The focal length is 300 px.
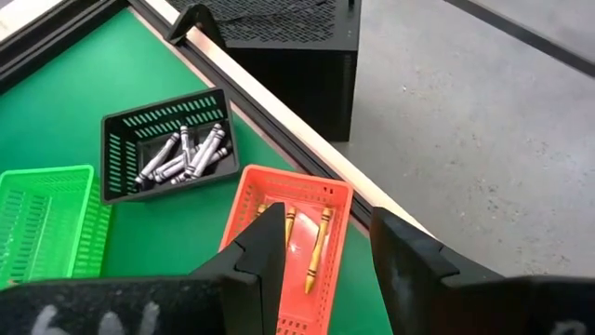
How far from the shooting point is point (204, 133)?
0.388 meters

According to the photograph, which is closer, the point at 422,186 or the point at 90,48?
the point at 90,48

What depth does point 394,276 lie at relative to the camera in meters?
0.080

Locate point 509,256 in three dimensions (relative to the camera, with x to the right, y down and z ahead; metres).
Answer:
(0.720, 0.303, 1.031)

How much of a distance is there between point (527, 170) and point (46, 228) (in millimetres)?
1401

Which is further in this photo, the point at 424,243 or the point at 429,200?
the point at 429,200

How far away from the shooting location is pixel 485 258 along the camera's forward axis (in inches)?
40.86

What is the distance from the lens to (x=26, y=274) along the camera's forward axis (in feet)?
1.123

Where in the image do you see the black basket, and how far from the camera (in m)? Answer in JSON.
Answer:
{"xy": [122, 140], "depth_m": 0.371}

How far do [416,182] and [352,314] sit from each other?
0.948 meters

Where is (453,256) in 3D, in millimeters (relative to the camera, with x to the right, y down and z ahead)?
(34, 19, 67)

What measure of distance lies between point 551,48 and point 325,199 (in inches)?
61.64

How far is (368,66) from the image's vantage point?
1392mm

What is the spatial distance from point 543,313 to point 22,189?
1.568 feet

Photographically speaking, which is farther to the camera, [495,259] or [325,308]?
[495,259]

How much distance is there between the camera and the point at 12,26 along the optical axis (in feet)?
1.595

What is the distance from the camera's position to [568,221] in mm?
1046

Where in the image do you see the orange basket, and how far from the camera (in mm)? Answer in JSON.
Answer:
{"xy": [320, 190], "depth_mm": 314}

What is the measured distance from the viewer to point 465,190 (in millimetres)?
1134
